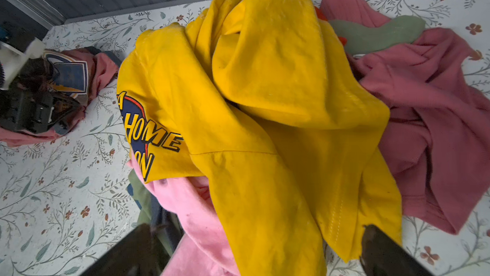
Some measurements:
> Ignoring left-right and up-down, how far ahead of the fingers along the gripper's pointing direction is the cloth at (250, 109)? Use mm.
109
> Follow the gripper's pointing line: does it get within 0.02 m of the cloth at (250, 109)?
yes
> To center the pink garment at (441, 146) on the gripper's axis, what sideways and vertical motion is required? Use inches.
6.5 to the right / 0.8 down
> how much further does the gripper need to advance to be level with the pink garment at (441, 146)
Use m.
0.093
